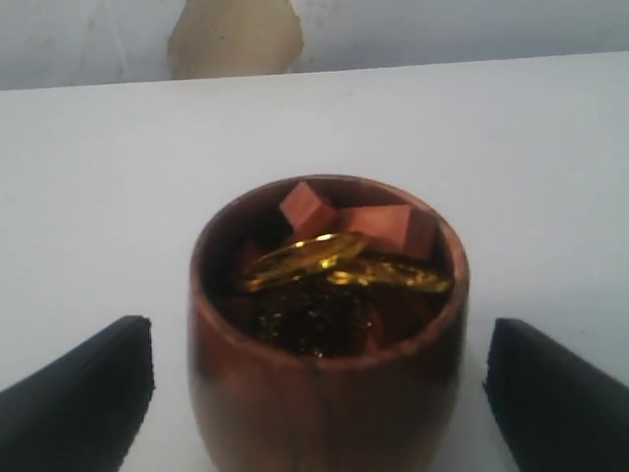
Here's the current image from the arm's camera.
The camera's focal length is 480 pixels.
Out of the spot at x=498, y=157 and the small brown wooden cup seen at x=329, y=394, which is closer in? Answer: That would be the small brown wooden cup seen at x=329, y=394.
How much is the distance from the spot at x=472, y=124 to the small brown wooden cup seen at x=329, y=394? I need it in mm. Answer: roughly 305 mm
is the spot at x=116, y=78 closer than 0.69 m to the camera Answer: Yes
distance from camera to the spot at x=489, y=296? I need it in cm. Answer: 21.3 cm from the camera.
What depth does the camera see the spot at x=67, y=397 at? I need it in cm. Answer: It's about 7.9 cm away.
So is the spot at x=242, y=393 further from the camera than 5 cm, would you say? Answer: Yes
